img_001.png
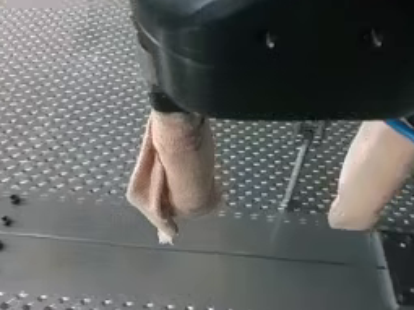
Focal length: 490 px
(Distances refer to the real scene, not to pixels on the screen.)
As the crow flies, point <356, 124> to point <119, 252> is 40 cm.
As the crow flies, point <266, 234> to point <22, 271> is 26 cm.
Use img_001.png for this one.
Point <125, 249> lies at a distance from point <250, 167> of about 19 cm.
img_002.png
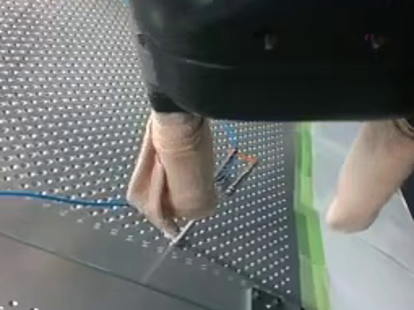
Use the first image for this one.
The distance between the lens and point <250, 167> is 64 cm.
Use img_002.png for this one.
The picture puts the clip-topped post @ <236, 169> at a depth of 55 cm.
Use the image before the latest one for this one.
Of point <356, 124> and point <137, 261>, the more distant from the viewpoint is point <356, 124>.
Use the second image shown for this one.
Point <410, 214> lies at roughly 101 cm from the camera.
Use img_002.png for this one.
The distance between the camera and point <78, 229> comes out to 57 cm.
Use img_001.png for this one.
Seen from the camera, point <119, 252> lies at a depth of 53 cm.
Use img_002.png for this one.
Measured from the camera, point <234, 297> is 61 cm away.
